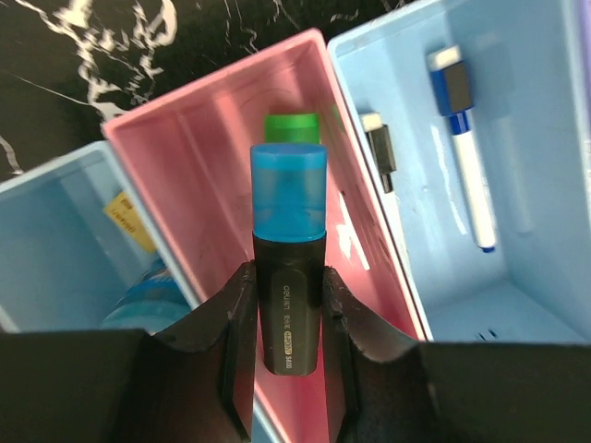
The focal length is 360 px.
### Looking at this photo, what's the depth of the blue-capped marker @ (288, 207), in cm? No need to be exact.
about 12 cm

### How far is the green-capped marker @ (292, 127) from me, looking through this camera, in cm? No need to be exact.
about 17 cm

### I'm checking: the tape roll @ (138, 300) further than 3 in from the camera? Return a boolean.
true

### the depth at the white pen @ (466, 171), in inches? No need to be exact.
about 8 in

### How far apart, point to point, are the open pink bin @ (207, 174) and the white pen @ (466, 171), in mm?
about 137 mm

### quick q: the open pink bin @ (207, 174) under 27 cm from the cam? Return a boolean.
true

